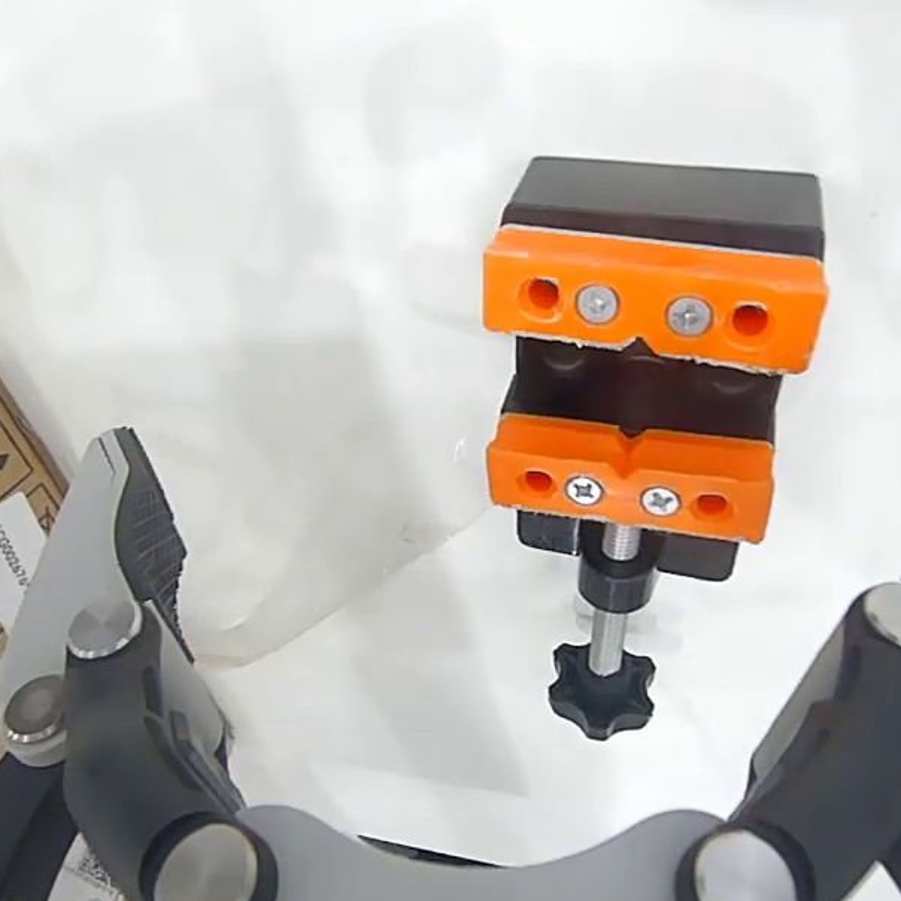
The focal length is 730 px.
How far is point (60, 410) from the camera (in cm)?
26.4
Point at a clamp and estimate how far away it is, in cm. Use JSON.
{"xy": [660, 299], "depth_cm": 12.0}
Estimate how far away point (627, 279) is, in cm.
12.0
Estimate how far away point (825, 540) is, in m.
0.20
